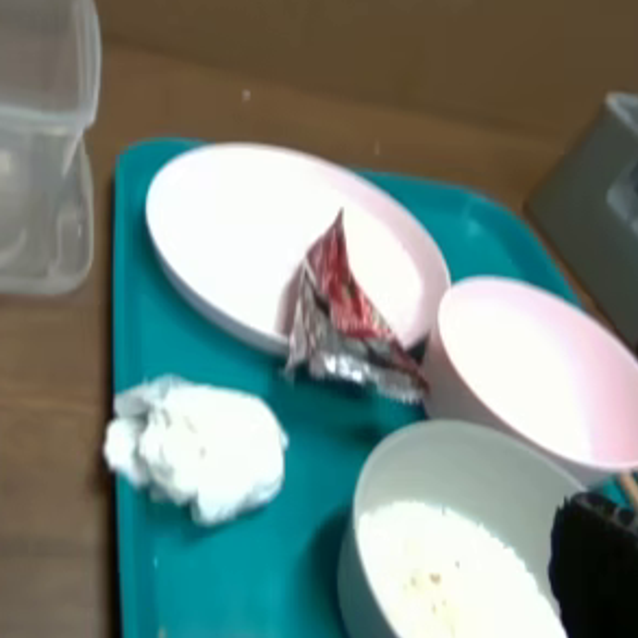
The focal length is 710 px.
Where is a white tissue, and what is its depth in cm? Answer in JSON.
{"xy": [194, 438], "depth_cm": 27.5}
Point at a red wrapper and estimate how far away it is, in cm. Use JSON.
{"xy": [342, 342], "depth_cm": 32.1}
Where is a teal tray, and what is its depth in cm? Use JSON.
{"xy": [227, 584], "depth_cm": 27.1}
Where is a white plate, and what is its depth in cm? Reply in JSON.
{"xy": [247, 201], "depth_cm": 46.5}
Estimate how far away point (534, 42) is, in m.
0.639
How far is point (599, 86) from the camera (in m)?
0.676
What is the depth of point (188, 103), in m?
0.555
